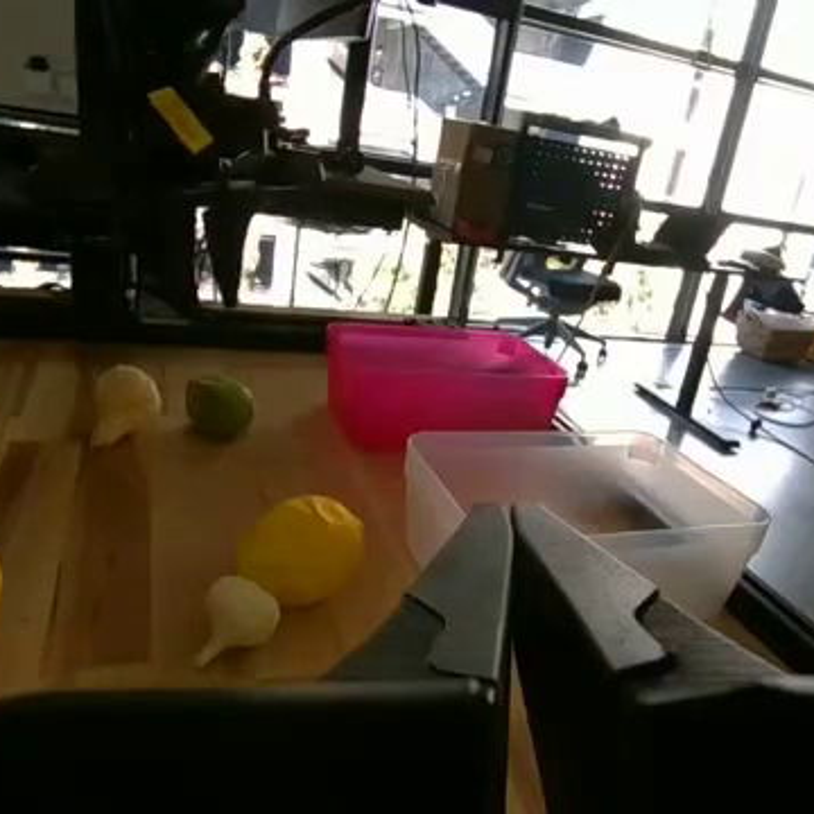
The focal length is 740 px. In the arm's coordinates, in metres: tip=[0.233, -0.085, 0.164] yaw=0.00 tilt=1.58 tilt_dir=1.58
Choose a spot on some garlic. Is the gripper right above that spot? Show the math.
Garlic: pixel (243, 609)
Going straight down, the gripper lands: below the picture
Gap right in the picture ≈ -0.076 m
Gap up in the picture ≈ 0.183 m
Picture right, in the arm's axes = (cos(yaw), sin(yaw)) = (cos(0.00), sin(0.00)) = (1.000, 0.000)
Picture up, in the arm's axes = (-sin(yaw), cos(yaw)) = (0.000, 1.000)
Move = gap right × picture right + gap up × picture up = -0.076 × (1.000, 0.000) + 0.183 × (0.000, 1.000) = (-0.076, 0.183) m
Goal = tip + move = (0.233, -0.085) + (-0.076, 0.183) = (0.157, 0.098) m
Length of the move = √((-0.076)² + 0.183²) = 0.198 m
Lined up (within 0.02 m)? 0.198 ≥ 0.02, so no
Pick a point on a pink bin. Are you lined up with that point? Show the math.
Pink bin: pixel (419, 380)
Going straight down, the gripper lands: below the picture
Gap right in the picture ≈ -0.014 m
Gap up in the picture ≈ 0.428 m
Picture right, in the arm's axes = (cos(yaw), sin(yaw)) = (cos(0.00), sin(0.00)) = (1.000, 0.000)
Picture up, in the arm's axes = (-sin(yaw), cos(yaw)) = (0.000, 1.000)
Move = gap right × picture right + gap up × picture up = -0.014 × (1.000, 0.000) + 0.428 × (0.000, 1.000) = (-0.014, 0.428) m
Goal = tip + move = (0.233, -0.085) + (-0.014, 0.428) = (0.219, 0.343) m
Length of the move = √((-0.014)² + 0.428²) = 0.428 m
Lined up (within 0.02 m)? 0.428 ≥ 0.02, so no
